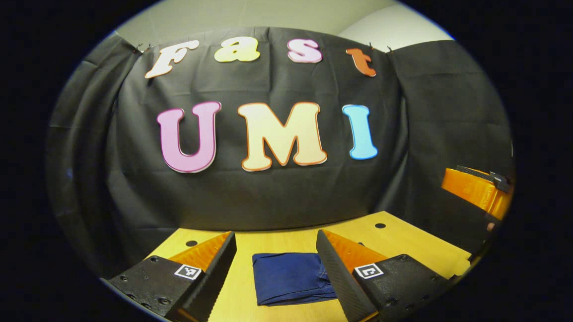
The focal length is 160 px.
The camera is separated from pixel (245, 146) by 24.2 inches.
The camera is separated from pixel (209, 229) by 25.2 inches.
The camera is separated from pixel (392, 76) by 28.4 inches.
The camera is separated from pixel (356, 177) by 27.5 inches.
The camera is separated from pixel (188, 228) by 24.4 inches.
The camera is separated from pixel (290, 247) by 21.0 inches.
